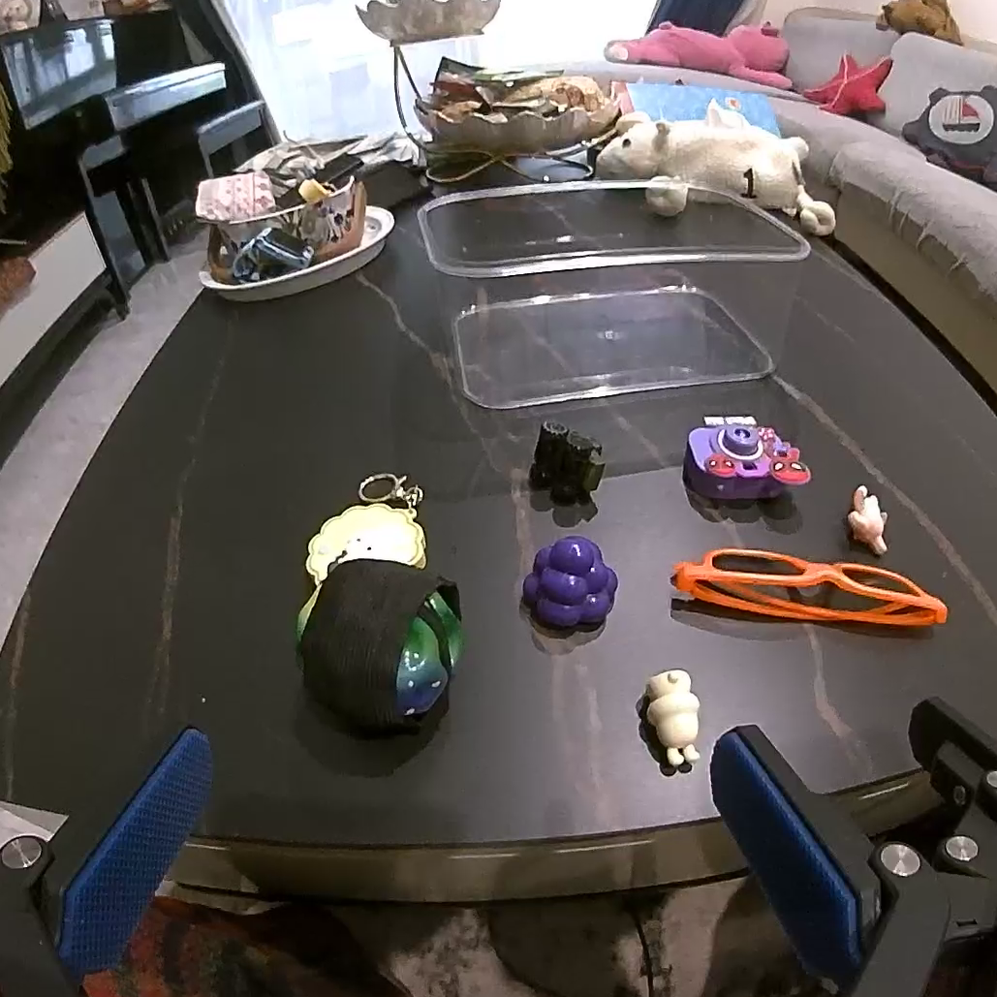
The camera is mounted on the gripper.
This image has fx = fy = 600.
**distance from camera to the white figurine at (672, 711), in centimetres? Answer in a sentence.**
In camera coordinates, the white figurine at (672, 711) has a depth of 20.5 cm.

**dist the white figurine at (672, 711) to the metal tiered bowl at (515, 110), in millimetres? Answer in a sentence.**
The 3D distance between the white figurine at (672, 711) and the metal tiered bowl at (515, 110) comes to 705 mm.

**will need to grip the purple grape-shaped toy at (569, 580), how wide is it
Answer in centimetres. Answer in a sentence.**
The span of the purple grape-shaped toy at (569, 580) from edge to edge is 4.0 cm.

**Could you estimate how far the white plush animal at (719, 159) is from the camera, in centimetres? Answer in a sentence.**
The white plush animal at (719, 159) has a depth from the camera of 54.2 cm.

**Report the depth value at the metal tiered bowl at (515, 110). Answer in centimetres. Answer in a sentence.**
The metal tiered bowl at (515, 110) is at a depth of 57.8 cm.

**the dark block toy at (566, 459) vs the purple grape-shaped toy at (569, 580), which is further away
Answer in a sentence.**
Ranking the dark block toy at (566, 459) and the purple grape-shaped toy at (569, 580) by depth, the farther comes out as the dark block toy.

